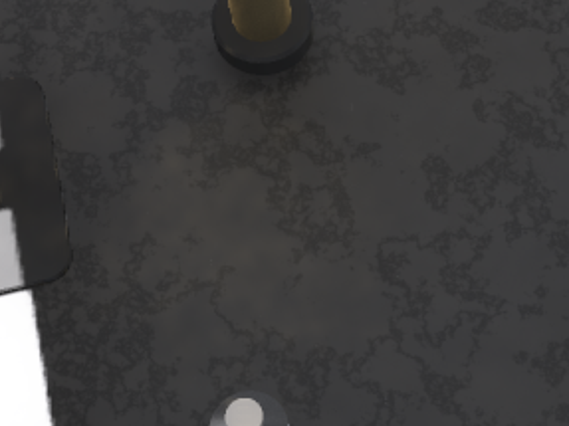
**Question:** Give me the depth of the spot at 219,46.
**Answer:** 1.46 m.

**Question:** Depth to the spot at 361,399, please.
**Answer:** 1.34 m.

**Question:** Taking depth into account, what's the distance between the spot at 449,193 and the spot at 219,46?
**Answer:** 0.27 m.

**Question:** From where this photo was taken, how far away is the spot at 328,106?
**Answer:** 1.45 m.

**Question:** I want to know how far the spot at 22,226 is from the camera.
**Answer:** 1.41 m.

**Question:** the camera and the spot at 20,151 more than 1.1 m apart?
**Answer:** Yes.

